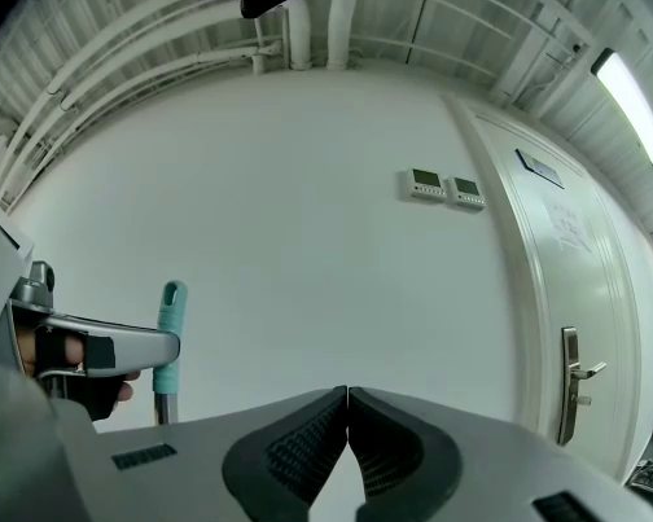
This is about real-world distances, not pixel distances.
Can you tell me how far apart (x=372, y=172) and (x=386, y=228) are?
15.6cm

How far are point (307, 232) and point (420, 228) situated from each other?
22.9cm

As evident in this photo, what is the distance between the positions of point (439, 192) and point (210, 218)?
50.7 centimetres

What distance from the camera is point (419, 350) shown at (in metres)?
0.285

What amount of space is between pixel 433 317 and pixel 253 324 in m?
0.311

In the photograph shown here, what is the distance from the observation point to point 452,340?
0.950ft

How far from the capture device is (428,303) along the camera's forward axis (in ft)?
1.041

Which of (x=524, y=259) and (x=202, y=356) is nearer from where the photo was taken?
(x=202, y=356)

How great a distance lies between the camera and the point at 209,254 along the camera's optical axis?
35.4 cm

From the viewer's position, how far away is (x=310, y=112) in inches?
21.70

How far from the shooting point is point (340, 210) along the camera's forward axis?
1.289 feet

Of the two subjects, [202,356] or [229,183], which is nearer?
[202,356]

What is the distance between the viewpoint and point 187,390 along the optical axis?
255 mm

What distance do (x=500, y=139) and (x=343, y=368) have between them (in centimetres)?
103.5

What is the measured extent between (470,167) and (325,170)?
17.01 inches

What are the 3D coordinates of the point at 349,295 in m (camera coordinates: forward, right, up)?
(0.323, 0.038, -0.059)

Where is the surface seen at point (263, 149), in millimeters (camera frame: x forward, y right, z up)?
(472, -162, 286)

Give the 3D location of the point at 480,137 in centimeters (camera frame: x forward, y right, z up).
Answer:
(50.7, 50.2, 44.1)

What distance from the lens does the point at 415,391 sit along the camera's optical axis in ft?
0.842

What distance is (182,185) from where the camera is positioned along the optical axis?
0.436 meters

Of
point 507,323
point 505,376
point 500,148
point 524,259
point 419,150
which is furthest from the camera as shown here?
point 500,148

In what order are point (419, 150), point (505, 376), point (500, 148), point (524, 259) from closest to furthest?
point (505, 376), point (524, 259), point (419, 150), point (500, 148)
